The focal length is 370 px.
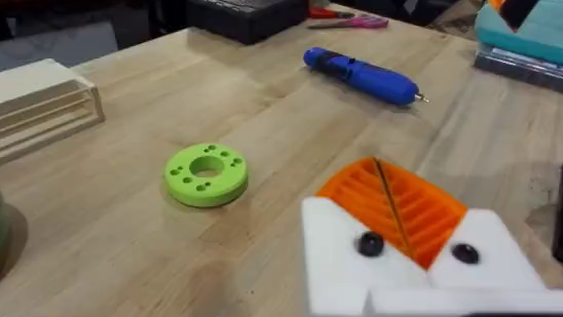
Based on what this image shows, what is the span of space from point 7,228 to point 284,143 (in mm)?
300

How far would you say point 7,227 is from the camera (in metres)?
0.32

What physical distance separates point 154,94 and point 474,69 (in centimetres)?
59.3

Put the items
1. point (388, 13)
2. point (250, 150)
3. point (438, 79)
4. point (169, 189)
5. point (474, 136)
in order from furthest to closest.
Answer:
point (388, 13), point (438, 79), point (474, 136), point (250, 150), point (169, 189)

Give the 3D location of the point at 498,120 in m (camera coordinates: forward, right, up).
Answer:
(0.574, 0.335, 0.059)

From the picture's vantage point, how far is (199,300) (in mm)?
307

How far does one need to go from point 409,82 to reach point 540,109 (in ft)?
0.80

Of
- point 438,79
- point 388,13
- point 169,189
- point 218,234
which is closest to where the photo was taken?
point 218,234

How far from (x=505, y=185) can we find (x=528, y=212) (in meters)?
0.04

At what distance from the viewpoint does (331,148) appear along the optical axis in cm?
48.7

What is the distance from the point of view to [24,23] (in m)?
1.29

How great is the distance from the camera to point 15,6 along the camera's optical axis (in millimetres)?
1182

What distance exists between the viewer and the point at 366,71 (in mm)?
588

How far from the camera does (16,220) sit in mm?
358

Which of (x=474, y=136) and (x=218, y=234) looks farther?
(x=474, y=136)

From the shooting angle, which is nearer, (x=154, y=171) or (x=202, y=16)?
(x=154, y=171)

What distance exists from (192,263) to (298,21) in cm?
65.6

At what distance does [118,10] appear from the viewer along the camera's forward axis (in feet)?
10.61

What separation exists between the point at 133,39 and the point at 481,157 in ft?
9.23

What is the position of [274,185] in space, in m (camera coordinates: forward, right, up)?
(0.422, -0.007, -0.030)

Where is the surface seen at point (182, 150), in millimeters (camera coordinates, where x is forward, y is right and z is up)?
(460, -122, 10)

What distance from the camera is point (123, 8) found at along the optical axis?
3295 millimetres
